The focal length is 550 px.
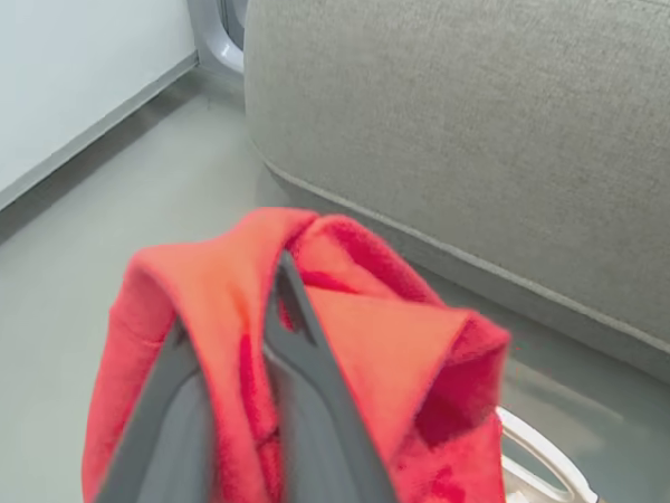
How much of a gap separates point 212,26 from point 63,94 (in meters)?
0.238

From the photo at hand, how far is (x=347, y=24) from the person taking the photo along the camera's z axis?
38.7 cm

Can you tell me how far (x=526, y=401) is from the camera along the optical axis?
0.520m

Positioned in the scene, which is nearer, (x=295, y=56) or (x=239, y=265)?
(x=239, y=265)

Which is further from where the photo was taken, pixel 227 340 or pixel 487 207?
pixel 487 207

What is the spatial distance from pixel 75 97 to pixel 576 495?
59.2 cm

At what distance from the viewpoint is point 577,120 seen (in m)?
0.348

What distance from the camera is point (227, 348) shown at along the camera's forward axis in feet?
0.267

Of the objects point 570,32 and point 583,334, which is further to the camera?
point 583,334

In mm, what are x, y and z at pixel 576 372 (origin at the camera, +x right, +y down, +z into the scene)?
(216, 110, 542)

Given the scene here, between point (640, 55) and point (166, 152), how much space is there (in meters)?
0.549

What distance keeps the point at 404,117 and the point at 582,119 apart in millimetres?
112

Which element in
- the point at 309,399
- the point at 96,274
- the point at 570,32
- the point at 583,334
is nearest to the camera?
the point at 309,399

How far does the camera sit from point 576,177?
370 millimetres

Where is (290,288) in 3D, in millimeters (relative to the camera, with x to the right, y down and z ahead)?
(-8, 6, 93)

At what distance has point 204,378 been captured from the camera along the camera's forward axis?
7.8 centimetres

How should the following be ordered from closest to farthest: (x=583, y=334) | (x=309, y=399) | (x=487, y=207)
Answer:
(x=309, y=399)
(x=487, y=207)
(x=583, y=334)

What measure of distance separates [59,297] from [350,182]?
0.341 meters

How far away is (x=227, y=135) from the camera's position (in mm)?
732

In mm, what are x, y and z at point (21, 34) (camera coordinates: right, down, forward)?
(-313, -221, 492)

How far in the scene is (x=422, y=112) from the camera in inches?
15.55

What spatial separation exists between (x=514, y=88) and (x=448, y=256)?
0.542 feet

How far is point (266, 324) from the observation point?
86 mm
